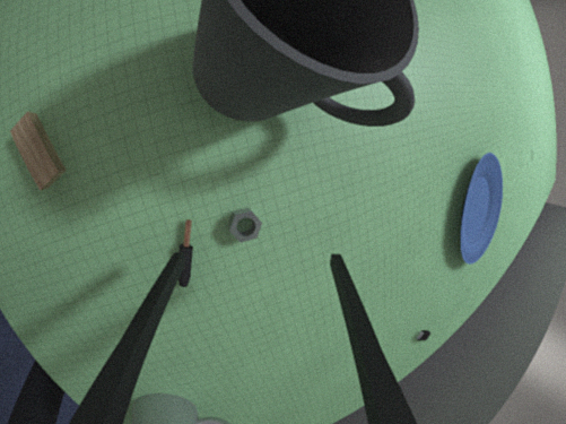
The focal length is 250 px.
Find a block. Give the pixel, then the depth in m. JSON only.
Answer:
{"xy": [37, 150], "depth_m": 0.094}

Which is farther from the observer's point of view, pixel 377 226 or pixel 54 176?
pixel 377 226

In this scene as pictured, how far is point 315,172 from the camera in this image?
0.18 metres

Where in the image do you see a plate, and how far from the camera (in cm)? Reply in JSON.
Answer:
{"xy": [481, 208], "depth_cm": 30.0}

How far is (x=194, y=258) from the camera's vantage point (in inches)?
6.33

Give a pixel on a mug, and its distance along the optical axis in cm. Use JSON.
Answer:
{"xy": [312, 11], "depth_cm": 10.8}

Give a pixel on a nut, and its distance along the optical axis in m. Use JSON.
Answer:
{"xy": [247, 233], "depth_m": 0.165}

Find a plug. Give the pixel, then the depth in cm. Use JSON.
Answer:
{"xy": [188, 254], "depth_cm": 14.9}

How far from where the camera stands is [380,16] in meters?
0.08

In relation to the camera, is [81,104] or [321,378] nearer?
[81,104]

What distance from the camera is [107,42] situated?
0.342 ft

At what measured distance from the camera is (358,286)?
0.23 m

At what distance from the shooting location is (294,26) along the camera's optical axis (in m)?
0.13

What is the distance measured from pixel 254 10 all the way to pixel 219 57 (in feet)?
0.28

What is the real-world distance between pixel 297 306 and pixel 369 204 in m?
0.11

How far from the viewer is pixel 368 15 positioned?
8.3cm

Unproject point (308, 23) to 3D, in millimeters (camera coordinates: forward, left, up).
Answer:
(118, -16, 112)

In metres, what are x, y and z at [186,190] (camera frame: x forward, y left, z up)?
(0.149, 0.061, 0.013)

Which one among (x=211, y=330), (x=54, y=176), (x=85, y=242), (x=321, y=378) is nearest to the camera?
(x=54, y=176)

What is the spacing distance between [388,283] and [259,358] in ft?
0.50

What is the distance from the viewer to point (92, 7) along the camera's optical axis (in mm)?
90

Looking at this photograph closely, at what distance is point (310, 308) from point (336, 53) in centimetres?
19.5

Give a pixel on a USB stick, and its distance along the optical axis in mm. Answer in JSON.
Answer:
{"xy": [423, 335], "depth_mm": 303}
